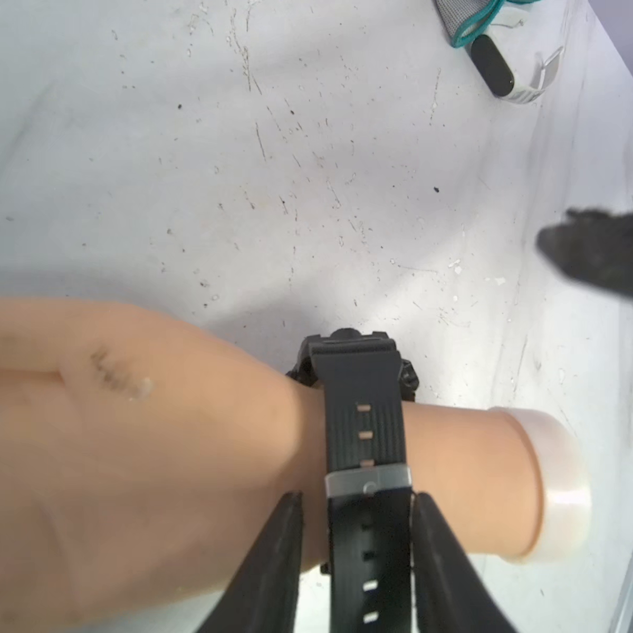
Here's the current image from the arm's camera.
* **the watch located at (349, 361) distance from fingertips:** 1.5 inches.
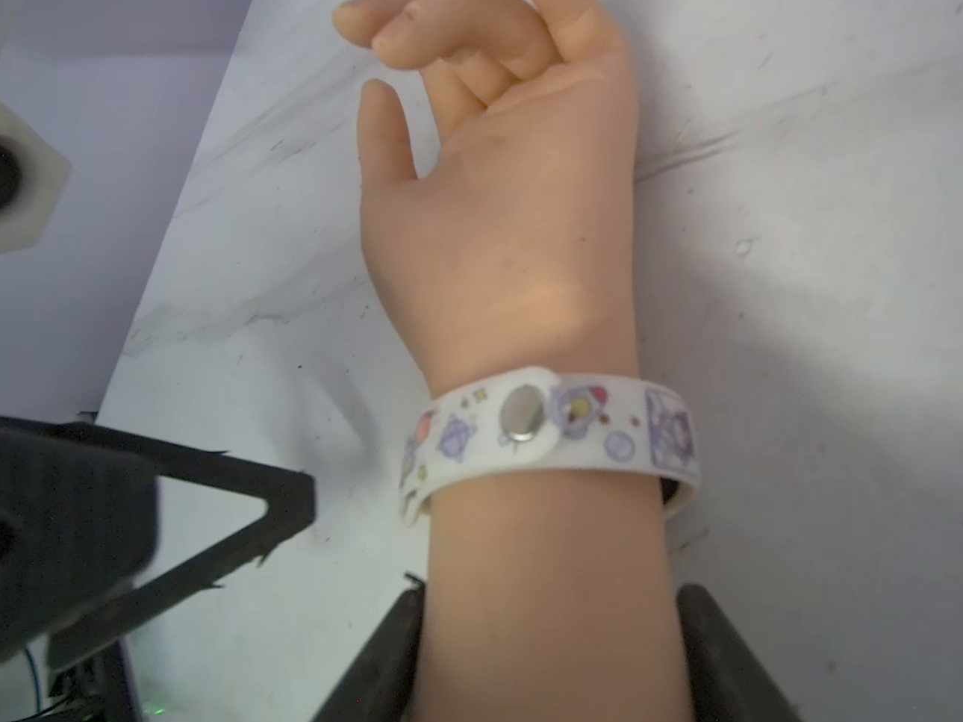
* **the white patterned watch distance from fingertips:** 1.6 inches.
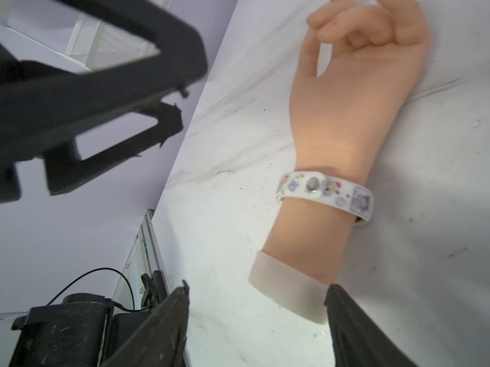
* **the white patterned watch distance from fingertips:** 2.3 inches.
